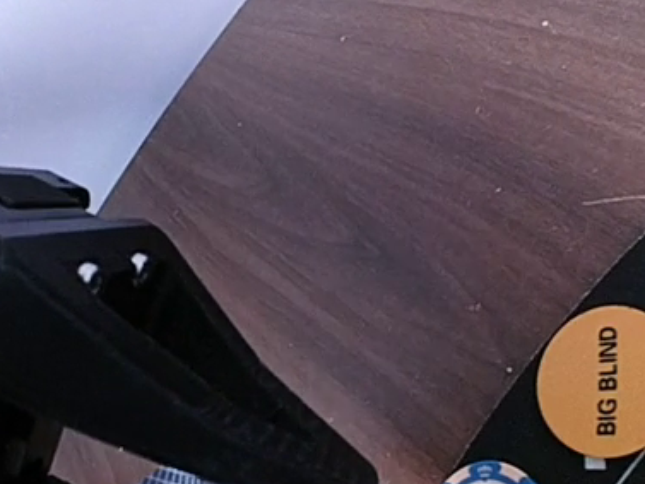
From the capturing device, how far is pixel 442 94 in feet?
0.88

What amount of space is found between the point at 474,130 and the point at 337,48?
4.91 inches

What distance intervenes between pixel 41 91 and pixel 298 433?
0.44 m

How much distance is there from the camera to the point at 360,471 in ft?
0.33

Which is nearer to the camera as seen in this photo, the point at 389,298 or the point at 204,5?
the point at 389,298

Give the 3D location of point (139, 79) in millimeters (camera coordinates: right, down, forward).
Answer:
(-155, -143, 471)

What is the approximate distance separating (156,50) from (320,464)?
0.45m

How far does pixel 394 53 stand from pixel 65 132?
305 mm

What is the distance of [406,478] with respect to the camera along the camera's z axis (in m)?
0.20

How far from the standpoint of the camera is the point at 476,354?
0.20 meters

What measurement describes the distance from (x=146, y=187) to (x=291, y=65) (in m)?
0.14

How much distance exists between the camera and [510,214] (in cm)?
21.9

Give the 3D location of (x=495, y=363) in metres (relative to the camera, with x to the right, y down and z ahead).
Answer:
(0.062, 0.042, 0.197)

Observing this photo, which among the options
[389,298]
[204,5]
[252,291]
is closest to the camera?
[389,298]

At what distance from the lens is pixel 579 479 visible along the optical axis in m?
0.16

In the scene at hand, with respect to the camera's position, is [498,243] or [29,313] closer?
[29,313]

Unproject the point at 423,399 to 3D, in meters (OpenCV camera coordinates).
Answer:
(0.038, 0.058, 0.208)

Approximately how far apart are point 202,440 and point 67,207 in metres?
0.06

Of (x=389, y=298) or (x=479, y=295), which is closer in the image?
(x=479, y=295)

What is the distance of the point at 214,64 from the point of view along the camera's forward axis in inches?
16.78

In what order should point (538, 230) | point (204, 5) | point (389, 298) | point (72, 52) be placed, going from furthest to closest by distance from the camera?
point (204, 5)
point (72, 52)
point (389, 298)
point (538, 230)

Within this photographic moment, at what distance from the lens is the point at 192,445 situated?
0.08 m

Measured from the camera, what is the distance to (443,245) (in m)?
0.23
